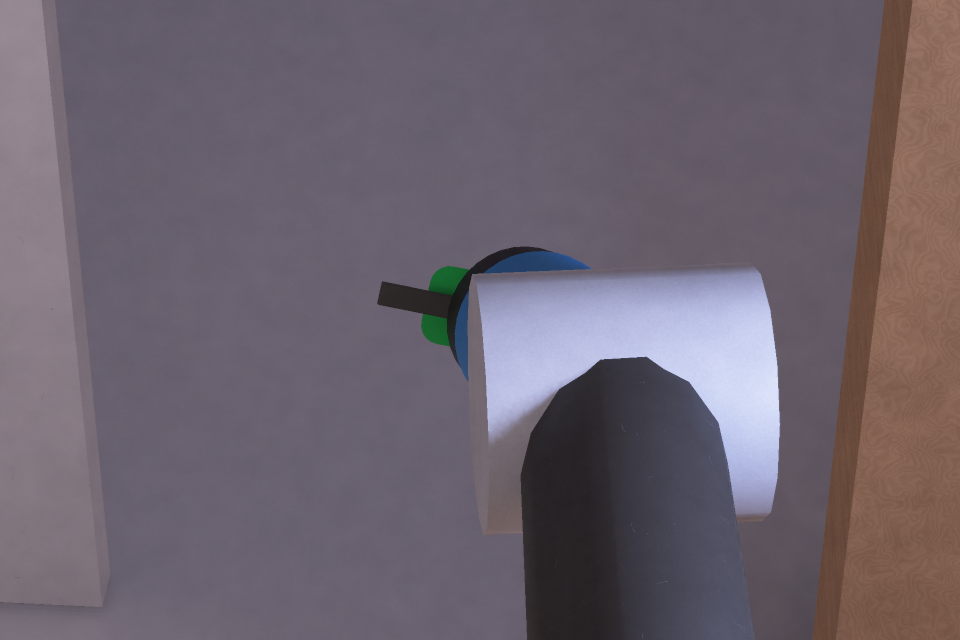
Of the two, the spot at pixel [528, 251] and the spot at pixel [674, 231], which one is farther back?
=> The spot at pixel [674, 231]
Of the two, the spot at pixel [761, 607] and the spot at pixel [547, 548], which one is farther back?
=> The spot at pixel [761, 607]
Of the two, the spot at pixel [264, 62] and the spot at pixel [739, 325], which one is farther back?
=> The spot at pixel [264, 62]
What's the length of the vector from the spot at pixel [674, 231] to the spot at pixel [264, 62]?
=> 1.8 ft
